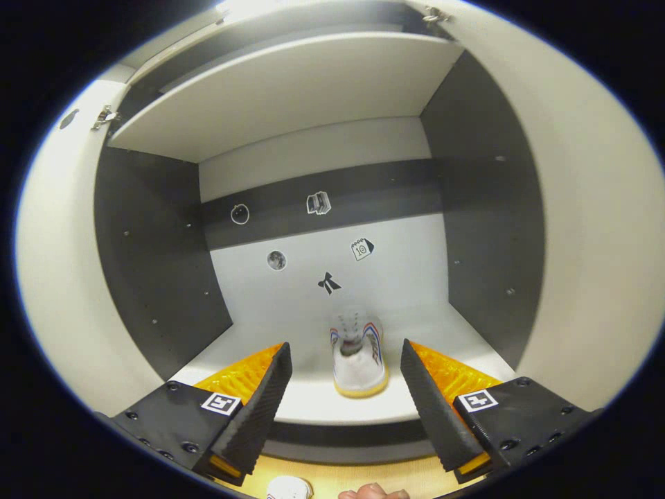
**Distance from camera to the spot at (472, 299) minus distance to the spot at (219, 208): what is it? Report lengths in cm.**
approximately -12.9 centimeters

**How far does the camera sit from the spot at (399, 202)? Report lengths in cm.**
approximately 36.6 centimeters

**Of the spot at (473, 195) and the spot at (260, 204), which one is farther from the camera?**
the spot at (260, 204)

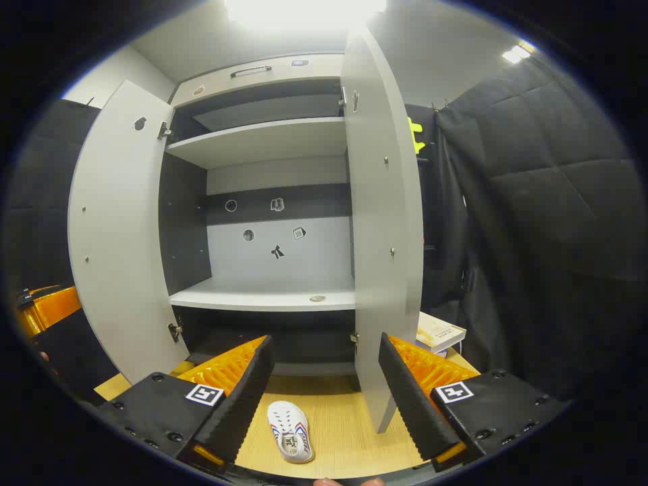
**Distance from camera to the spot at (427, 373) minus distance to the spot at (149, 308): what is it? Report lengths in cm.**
approximately -26.4 centimeters

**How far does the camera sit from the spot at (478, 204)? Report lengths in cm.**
approximately 73.9 centimeters

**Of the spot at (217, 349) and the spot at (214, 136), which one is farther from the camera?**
the spot at (217, 349)

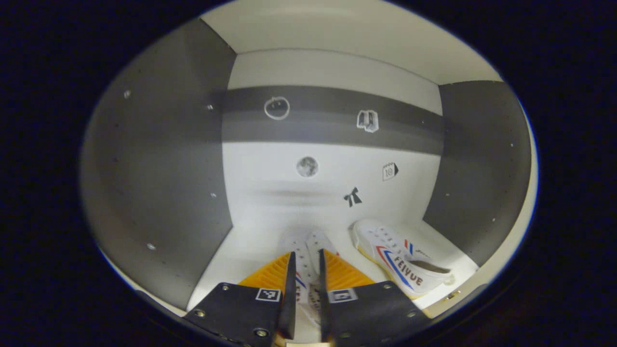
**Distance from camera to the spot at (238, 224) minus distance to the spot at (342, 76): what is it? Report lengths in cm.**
approximately 9.0 centimeters

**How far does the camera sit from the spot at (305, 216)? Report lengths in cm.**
approximately 32.4 centimeters

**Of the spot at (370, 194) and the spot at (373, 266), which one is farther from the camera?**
the spot at (370, 194)

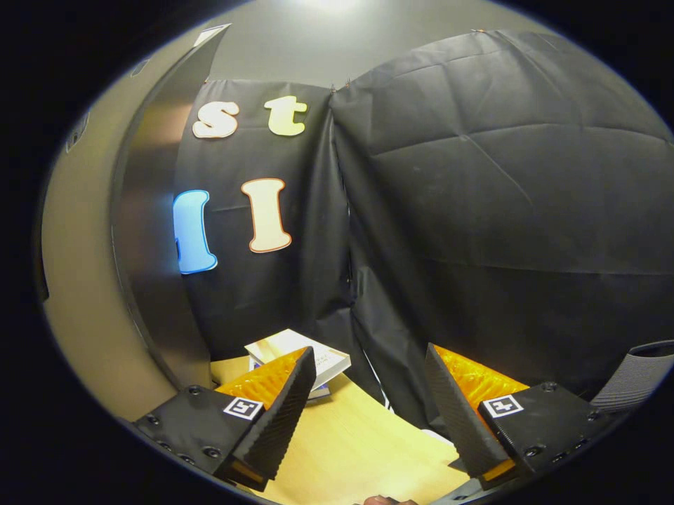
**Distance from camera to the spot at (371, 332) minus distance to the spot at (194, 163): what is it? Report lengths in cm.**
approximately 17.8 centimeters

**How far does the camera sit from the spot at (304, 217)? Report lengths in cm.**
approximately 83.6 centimeters

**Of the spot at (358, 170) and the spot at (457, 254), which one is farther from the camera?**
the spot at (358, 170)

